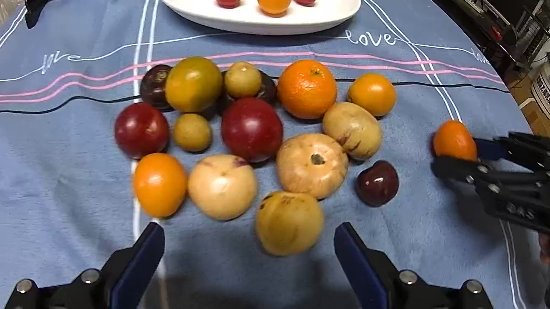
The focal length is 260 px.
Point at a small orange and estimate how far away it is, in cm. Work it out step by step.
Pixel: (159, 178)
Endpoints: (159, 152), (159, 217)
Span in pixels = 217 − 152 = 65 px
Physical span ≈ 3.8 cm
Depth = focal length × physical span ÷ span in pixels = 260 × 3.8 ÷ 65 = 15.2 cm
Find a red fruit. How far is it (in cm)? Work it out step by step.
Pixel: (252, 129)
Endpoints: (252, 97), (252, 162)
Span in pixels = 162 − 97 = 65 px
Physical span ≈ 4.1 cm
Depth = focal length × physical span ÷ span in pixels = 260 × 4.1 ÷ 65 = 16.4 cm
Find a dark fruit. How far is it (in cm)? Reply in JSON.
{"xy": [377, 184], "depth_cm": 15.3}
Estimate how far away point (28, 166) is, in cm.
16.0
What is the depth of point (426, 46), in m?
0.259
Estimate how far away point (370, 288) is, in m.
0.073
